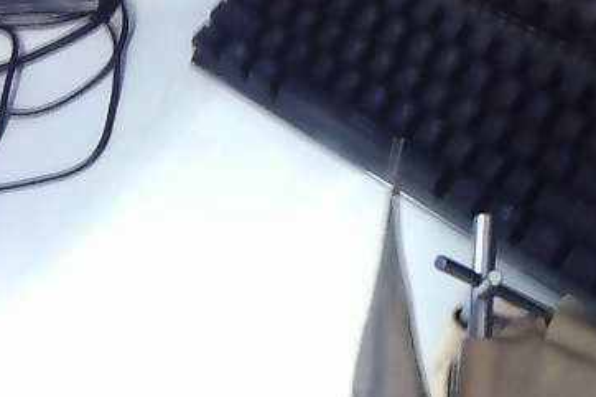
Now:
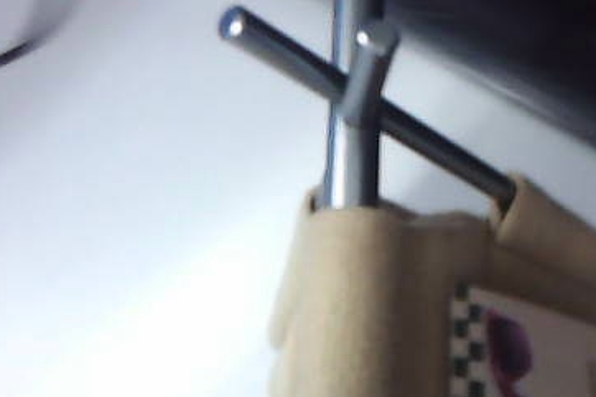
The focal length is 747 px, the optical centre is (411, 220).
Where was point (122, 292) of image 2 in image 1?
[173, 327]
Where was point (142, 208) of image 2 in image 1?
[182, 271]
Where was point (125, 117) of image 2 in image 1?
[166, 210]
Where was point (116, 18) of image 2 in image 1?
[154, 141]
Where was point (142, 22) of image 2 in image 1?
[173, 144]
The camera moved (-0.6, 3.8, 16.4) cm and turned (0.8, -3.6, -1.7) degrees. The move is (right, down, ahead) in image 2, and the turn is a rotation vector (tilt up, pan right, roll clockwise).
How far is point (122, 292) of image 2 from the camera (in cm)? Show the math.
In image 1: (173, 327)
Lens distortion: small
Without the rotation = (173, 327) rotated by (-0.8, 3.6, 1.7) degrees = (220, 329)
Disparity in x = 220 - 122 = 98 px
Pixels from centre = 220 - 411 = -191 px
Depth = (focal length * move right - pixels from centre * move ahead) / disparity = (747 * (-0.6) - (-191) * 16.4) / 98 = (-448.2 - (-3132.4)) / 98 = 2684.2 / 98 = 27.4 cm
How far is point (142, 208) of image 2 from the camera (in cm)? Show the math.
In image 1: (182, 271)
Lens distortion: small
Without the rotation = (182, 271) rotated by (-0.8, 3.6, 1.7) degrees = (231, 275)
Disparity in x = 231 - 142 = 89 px
Pixels from centre = 231 - 411 = -180 px
Depth = (focal length * move right - pixels from centre * move ahead) / disparity = (747 * (-0.6) - (-180) * 16.4) / 89 = (-448.2 - (-2952)) / 89 = 2503.8 / 89 = 28.1 cm
